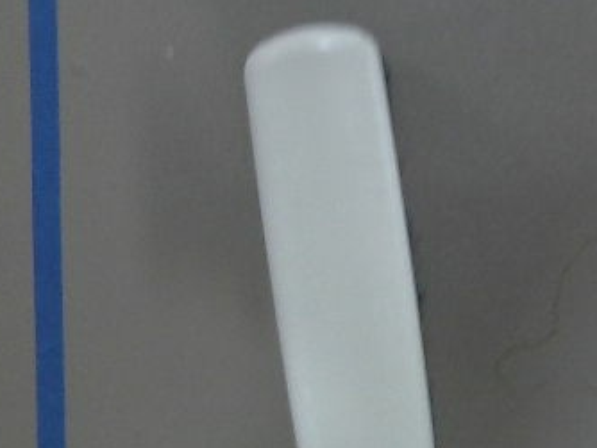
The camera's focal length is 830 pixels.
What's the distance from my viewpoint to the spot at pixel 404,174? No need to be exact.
0.27 m
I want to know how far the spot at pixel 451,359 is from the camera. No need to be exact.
0.27 m
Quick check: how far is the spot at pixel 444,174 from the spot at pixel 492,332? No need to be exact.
0.06 m
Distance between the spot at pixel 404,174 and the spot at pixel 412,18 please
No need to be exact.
0.05 m
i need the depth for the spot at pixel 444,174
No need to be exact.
0.27 m
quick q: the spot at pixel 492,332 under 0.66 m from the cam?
yes
